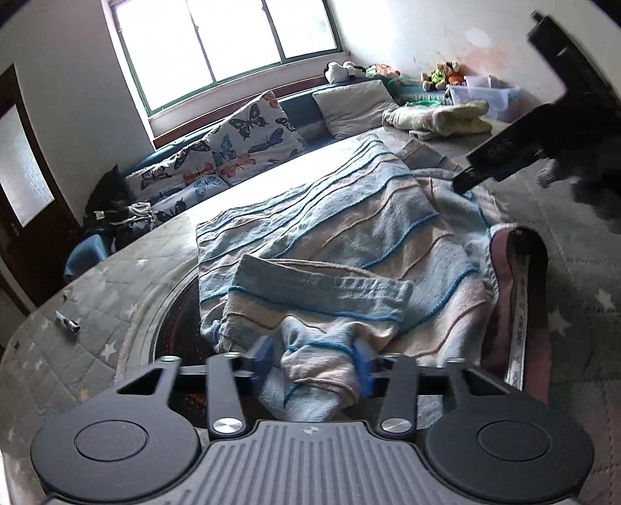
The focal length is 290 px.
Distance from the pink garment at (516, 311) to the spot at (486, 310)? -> 2.0 centimeters
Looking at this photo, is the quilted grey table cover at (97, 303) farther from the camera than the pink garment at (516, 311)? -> Yes
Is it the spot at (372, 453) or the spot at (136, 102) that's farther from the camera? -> The spot at (136, 102)
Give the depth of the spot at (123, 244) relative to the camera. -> 125.3 centimeters
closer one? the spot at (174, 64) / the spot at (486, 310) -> The spot at (486, 310)
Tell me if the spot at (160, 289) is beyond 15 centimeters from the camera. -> Yes
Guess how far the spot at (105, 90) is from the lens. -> 126.6 centimeters
